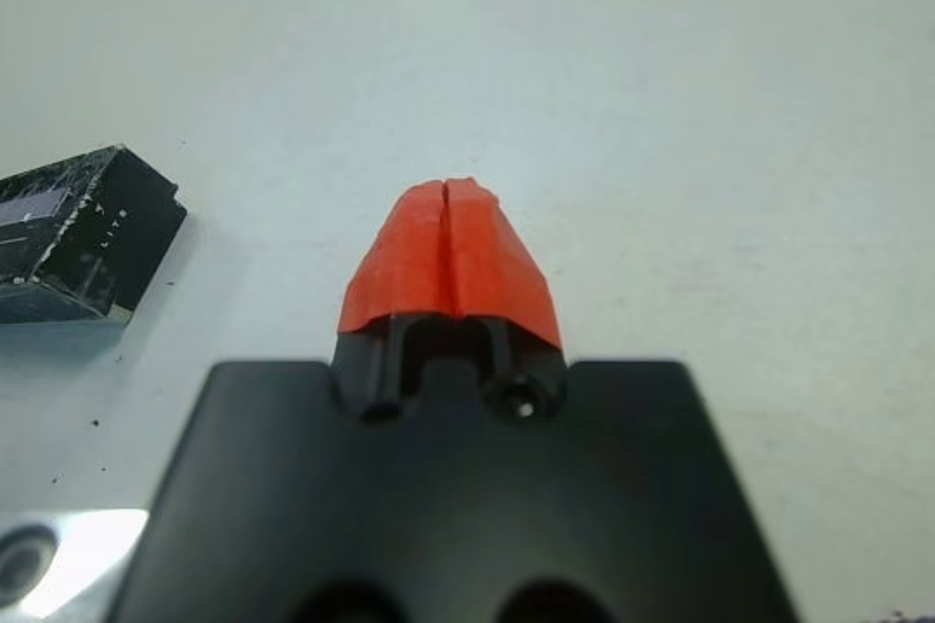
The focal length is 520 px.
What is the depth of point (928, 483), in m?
0.08
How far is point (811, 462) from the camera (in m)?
0.09
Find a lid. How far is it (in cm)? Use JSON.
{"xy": [37, 232], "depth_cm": 16.6}
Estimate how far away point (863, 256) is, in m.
0.11
